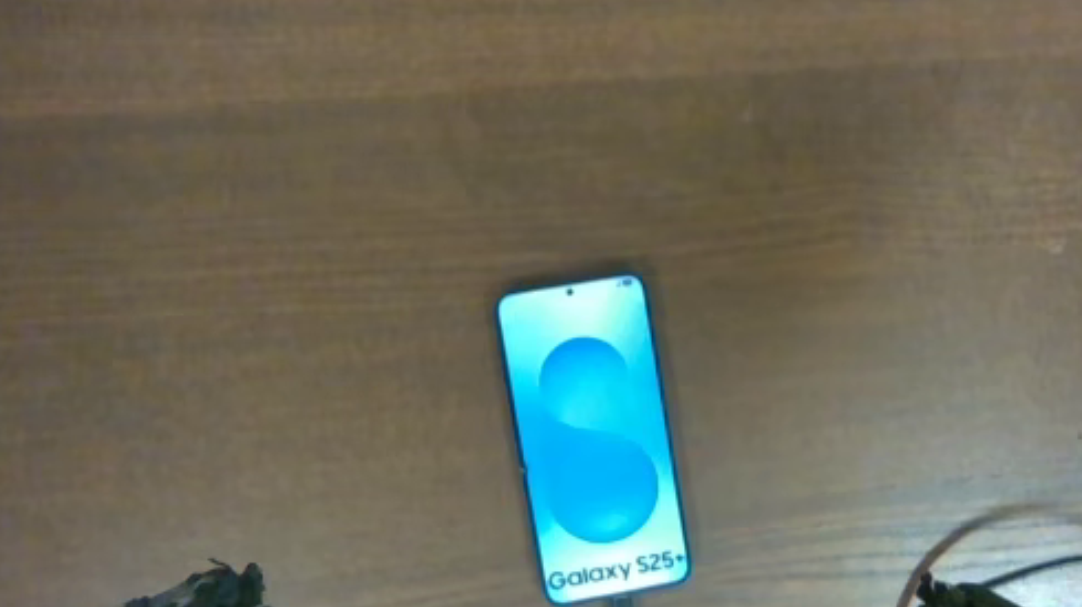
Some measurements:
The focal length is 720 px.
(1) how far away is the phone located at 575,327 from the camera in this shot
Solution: Approximately 353 mm.
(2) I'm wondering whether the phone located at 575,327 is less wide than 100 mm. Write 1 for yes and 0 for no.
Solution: 1
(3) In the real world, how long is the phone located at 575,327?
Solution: Around 155 mm, longest side.
